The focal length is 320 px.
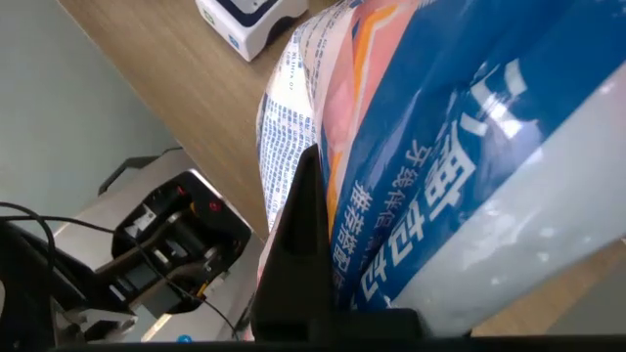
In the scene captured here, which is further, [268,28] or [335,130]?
[268,28]

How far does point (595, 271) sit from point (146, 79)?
618 millimetres

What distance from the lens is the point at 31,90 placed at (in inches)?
44.90

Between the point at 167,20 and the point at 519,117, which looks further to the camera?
the point at 167,20

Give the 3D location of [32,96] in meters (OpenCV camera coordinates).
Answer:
(-1.005, -0.278, 1.142)

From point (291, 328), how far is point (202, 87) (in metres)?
0.386

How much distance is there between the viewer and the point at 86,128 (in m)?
1.162

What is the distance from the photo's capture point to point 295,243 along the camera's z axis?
0.086 m

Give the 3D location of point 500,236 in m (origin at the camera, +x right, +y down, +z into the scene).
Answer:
(0.029, 0.010, 0.049)

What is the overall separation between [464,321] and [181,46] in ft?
1.451

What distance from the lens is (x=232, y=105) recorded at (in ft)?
1.313

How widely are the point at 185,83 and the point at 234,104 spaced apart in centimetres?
6.8

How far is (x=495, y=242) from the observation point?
0.050 m

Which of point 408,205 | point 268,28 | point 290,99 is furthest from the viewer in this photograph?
point 268,28

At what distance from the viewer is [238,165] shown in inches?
15.47

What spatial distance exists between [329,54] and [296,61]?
4.1cm

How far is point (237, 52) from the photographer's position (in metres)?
0.409

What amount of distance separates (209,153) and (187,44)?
145mm

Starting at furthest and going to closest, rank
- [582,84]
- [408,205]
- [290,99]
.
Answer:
1. [290,99]
2. [408,205]
3. [582,84]

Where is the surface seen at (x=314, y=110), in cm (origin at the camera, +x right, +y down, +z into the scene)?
(0.1, -2.0, 10.1)

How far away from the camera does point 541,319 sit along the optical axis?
15.61 inches

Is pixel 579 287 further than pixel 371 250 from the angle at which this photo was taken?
Yes

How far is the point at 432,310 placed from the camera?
0.062m
